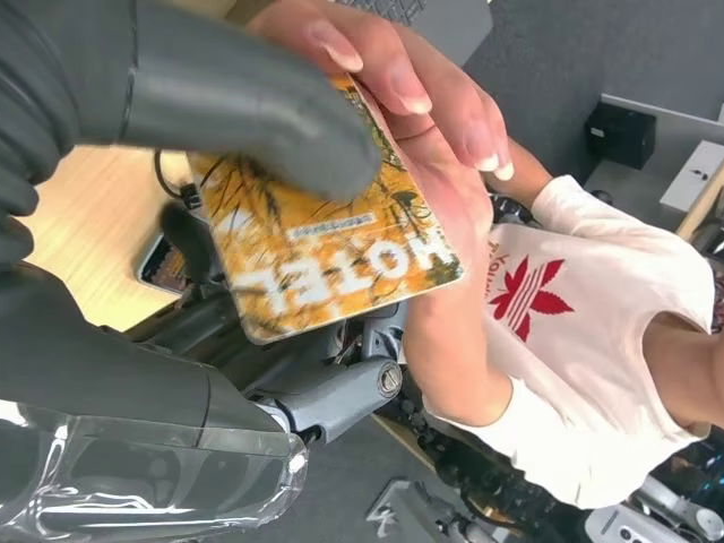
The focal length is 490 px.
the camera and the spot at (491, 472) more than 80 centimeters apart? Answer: Yes.
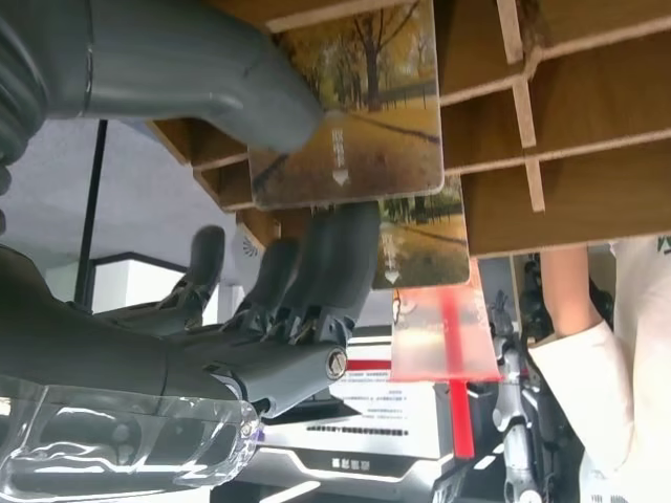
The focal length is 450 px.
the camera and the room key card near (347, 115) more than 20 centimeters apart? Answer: No.
